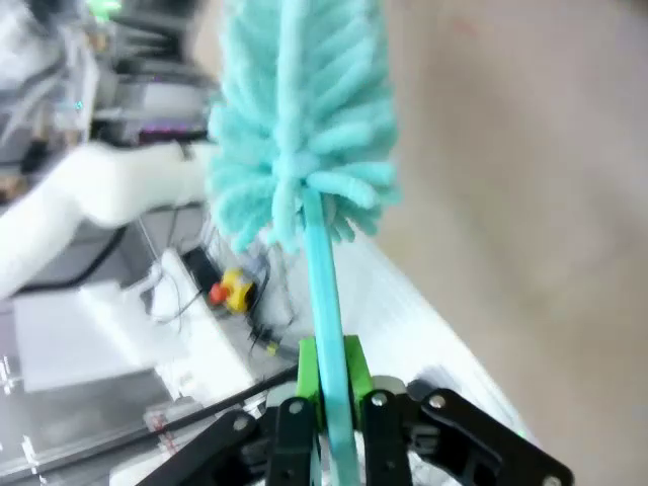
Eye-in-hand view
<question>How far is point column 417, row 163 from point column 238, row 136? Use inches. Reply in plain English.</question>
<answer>The Euclidean distance from point column 417, row 163 to point column 238, row 136 measures 11.0 in.</answer>
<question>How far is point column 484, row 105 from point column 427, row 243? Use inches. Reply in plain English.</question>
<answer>The Euclidean distance from point column 484, row 105 to point column 427, row 243 measures 6.3 in.</answer>
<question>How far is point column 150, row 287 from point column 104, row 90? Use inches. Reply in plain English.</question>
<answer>The Euclidean distance from point column 150, row 287 to point column 104, row 90 measures 58.8 in.</answer>
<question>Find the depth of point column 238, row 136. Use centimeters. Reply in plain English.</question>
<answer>The estimated depth of point column 238, row 136 from the camera is 13.7 cm.</answer>
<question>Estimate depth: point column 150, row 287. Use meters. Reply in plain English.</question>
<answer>The distance from the camera to point column 150, row 287 is 0.980 m.</answer>
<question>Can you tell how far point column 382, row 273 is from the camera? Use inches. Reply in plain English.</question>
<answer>The range from the camera to point column 382, row 273 is 24.2 in.</answer>
